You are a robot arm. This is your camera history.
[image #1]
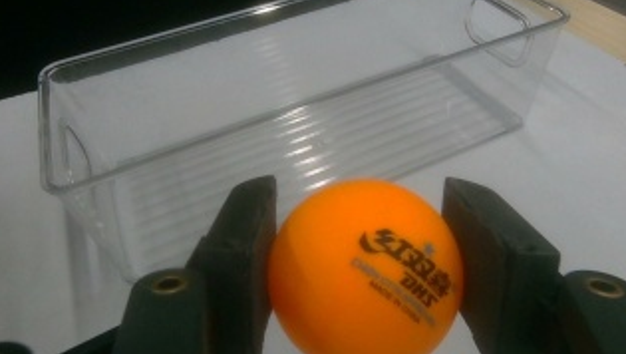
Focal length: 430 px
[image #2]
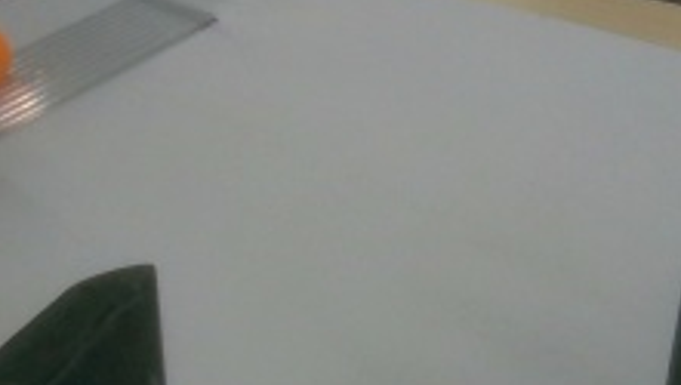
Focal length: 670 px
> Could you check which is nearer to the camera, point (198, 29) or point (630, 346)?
point (630, 346)
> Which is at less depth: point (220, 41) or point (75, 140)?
point (75, 140)
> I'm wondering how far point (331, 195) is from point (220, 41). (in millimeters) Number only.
185
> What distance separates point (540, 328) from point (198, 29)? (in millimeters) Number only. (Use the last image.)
323
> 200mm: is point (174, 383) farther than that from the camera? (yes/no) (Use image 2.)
Yes
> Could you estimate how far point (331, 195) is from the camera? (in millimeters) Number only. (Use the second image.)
320
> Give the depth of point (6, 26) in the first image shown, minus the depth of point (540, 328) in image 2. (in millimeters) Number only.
581
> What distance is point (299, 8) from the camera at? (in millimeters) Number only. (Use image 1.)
256
